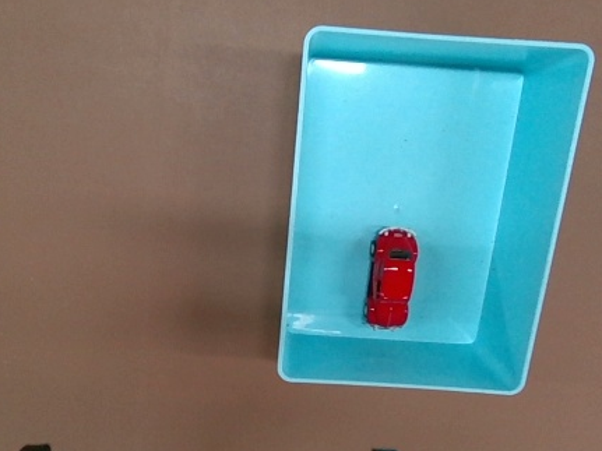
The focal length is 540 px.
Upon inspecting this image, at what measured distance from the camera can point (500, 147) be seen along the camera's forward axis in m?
0.591

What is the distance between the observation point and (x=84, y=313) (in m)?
0.593

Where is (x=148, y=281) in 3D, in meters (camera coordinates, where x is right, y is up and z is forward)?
(-0.171, -0.063, 0.592)

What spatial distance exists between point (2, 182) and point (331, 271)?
1.222ft

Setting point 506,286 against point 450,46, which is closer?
point 450,46

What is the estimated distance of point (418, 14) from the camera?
0.563 m

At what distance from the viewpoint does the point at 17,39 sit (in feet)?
1.762

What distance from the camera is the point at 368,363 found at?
560 mm

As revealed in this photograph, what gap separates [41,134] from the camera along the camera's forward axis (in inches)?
21.85

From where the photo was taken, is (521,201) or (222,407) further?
(222,407)

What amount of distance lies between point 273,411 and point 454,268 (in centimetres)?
26.7

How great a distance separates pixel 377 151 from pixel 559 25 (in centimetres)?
21.3

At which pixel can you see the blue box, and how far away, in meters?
(549, 208), 0.514 meters

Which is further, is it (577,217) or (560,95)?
(577,217)

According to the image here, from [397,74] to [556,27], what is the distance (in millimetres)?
162

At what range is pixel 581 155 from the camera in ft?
1.967

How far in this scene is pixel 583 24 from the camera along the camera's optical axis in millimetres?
575

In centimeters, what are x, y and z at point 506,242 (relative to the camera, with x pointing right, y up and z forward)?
(21.3, -1.9, 58.5)
